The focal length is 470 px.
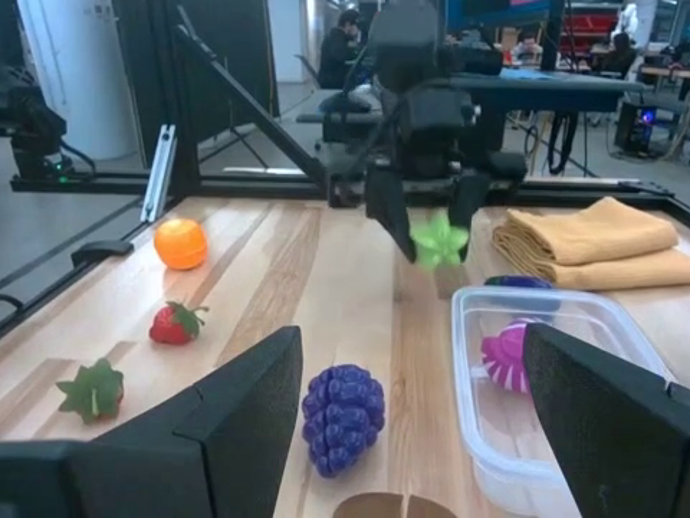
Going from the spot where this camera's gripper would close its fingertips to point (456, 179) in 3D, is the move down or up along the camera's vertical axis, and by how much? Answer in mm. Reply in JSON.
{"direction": "up", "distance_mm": 94}

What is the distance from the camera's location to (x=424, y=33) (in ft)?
1.293

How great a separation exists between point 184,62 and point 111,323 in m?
0.417

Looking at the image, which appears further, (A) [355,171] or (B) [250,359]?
(A) [355,171]

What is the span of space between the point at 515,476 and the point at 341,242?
1.292ft

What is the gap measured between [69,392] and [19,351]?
4.73 inches

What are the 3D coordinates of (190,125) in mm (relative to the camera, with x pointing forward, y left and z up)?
(704, 227, 196)

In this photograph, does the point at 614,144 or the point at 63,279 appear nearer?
the point at 63,279

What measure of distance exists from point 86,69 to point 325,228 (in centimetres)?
387.6

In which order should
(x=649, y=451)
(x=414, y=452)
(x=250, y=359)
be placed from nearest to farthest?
(x=649, y=451) → (x=250, y=359) → (x=414, y=452)

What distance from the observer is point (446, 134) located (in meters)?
0.402

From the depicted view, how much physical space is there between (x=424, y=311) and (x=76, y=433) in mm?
280

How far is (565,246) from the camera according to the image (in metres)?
0.465

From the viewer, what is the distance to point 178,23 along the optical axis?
64.0 cm

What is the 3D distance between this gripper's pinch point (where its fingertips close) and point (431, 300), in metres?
0.344

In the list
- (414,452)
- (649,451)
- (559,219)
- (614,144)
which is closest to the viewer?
(649,451)

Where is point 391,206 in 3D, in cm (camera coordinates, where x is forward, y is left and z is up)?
(40.9, -4.1, 4.6)

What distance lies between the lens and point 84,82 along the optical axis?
3682 mm

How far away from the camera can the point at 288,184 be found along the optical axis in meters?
0.731

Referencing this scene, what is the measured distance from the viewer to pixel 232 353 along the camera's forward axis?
0.374 m

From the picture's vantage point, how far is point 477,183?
0.420 metres

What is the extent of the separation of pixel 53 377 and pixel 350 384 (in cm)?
23.0

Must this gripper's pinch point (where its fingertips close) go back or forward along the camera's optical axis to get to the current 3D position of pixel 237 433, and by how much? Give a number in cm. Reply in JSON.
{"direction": "back", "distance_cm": 4.0}

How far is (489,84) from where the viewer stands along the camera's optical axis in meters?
1.009

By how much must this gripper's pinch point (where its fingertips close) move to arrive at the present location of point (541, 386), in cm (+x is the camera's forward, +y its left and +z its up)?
(-1.4, -2.4, -0.7)

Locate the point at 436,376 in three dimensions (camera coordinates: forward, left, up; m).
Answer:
(0.344, -0.068, -0.087)

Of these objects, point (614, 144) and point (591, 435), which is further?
point (614, 144)
